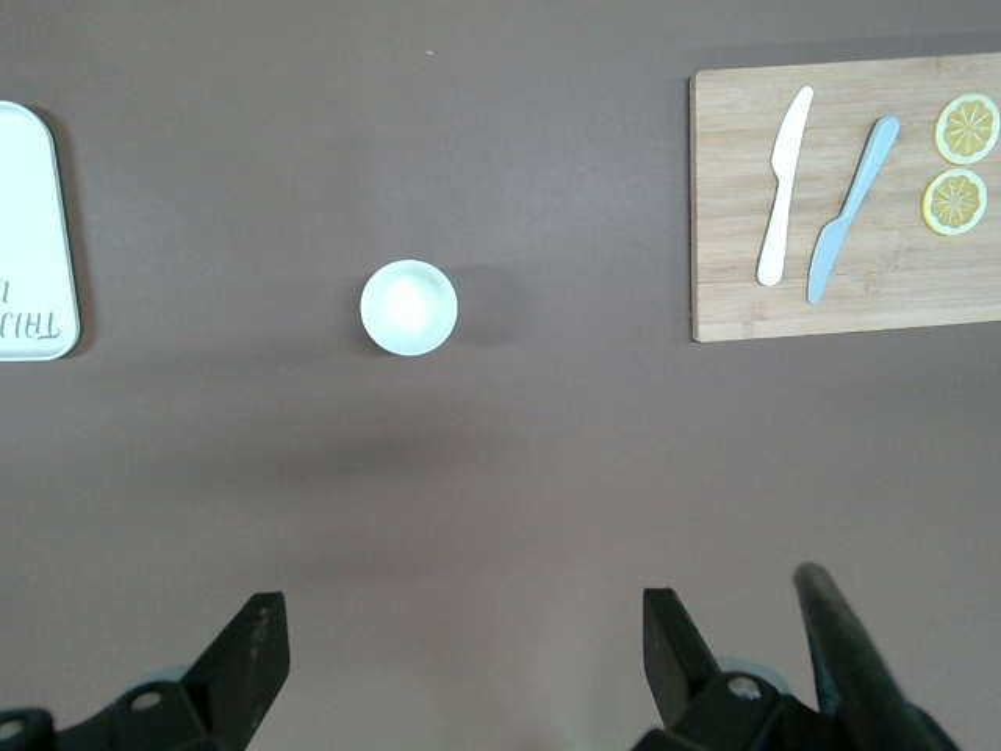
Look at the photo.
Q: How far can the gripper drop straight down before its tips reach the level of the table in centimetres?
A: The tool tip's height over the table is 41.7 cm.
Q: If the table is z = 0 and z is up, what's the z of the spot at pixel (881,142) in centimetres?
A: The spot at pixel (881,142) is 1.6 cm above the table.
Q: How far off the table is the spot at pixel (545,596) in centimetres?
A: The spot at pixel (545,596) is 0.0 cm above the table.
